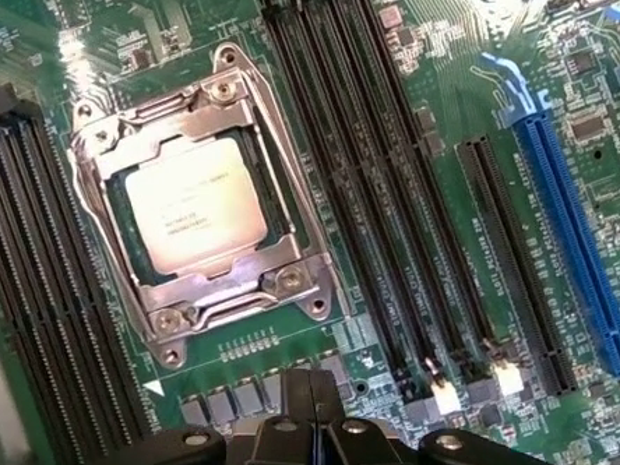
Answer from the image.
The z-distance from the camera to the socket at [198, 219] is 18.7 centimeters.
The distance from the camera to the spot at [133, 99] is 19.4 centimeters.
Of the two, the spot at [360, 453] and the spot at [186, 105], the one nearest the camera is the spot at [360, 453].
